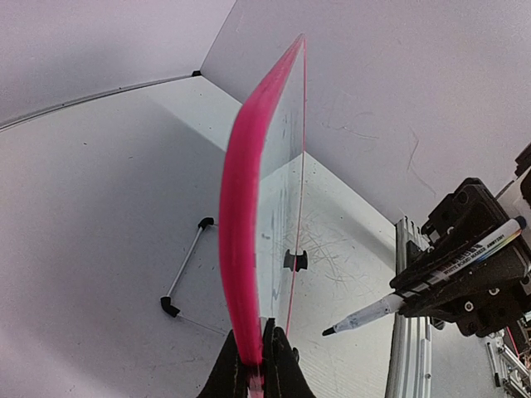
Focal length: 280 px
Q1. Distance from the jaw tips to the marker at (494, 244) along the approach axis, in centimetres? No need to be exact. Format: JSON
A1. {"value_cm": 3}

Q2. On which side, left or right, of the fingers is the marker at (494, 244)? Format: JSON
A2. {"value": "right"}

